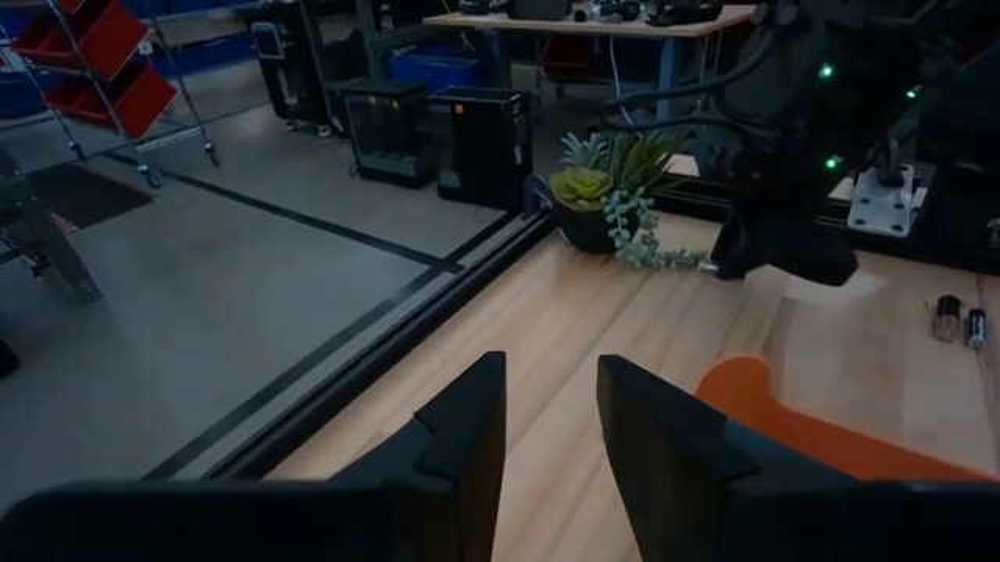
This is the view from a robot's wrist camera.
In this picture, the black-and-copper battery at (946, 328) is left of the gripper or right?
The black-and-copper battery at (946, 328)? right.
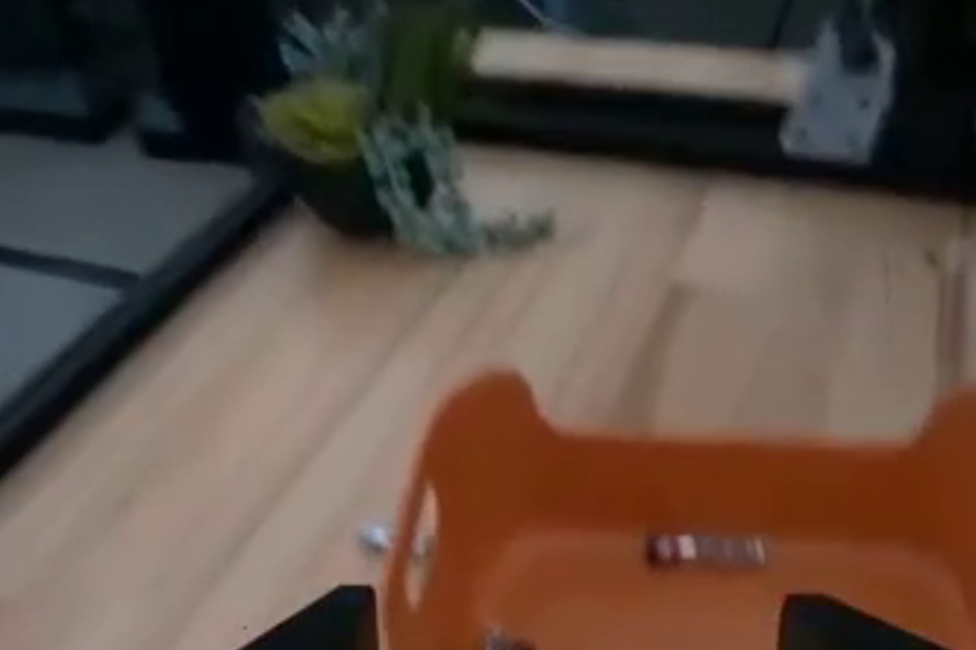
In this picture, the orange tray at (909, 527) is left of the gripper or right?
The orange tray at (909, 527)? right.
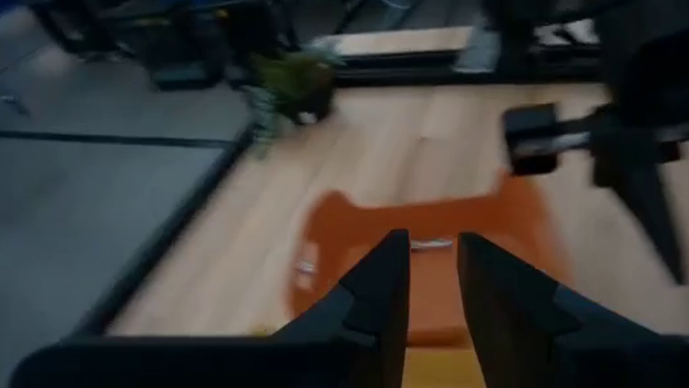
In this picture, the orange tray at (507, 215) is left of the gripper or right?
The orange tray? right.
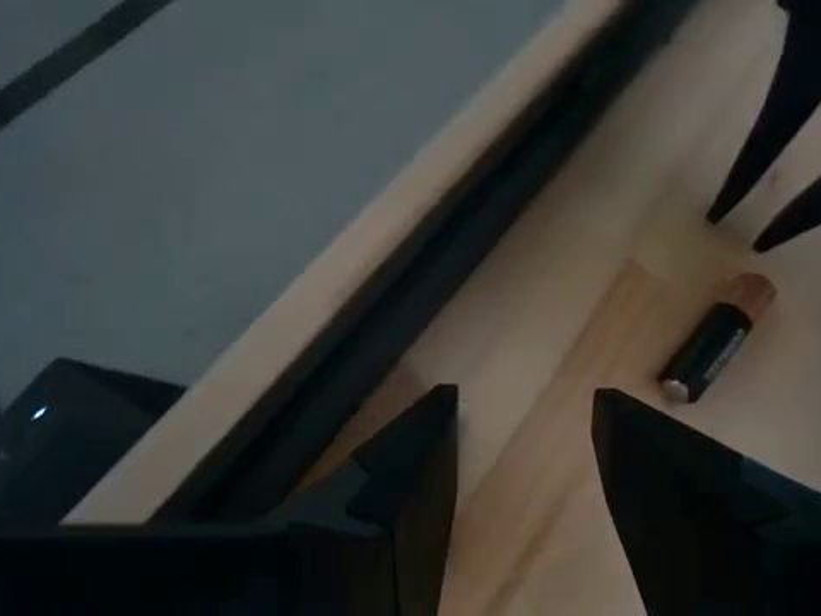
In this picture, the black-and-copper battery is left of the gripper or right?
The black-and-copper battery? right.
